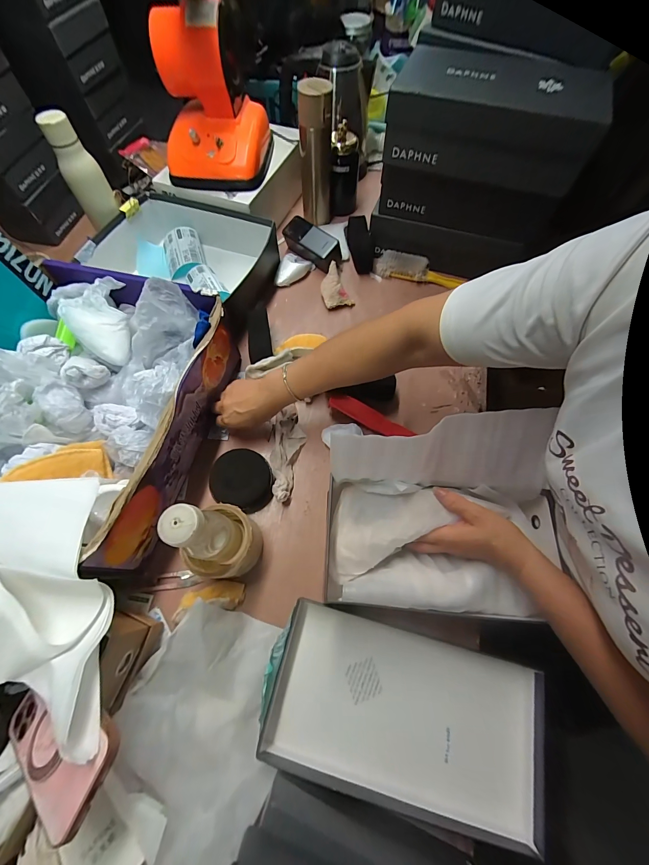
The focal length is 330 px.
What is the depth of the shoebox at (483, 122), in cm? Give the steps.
Endpoints: (388, 95), (606, 131)
True size: about 36.0 cm
Apparent size = sqrt((606 - 388)^2 + (131 - 95)^2) = 221 px
Distance from the camera = focal length * true size / apparent size = 330 * 36.0 / 221 = 53.8 cm
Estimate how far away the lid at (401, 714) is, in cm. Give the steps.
Endpoints: (273, 685), (543, 769)
True size: about 33.3 cm
Apparent size = sqrt((543 - 273)^2 + (769 - 685)^2) = 283 px
Distance from the camera = focal length * true size / apparent size = 330 * 33.3 / 283 = 38.8 cm
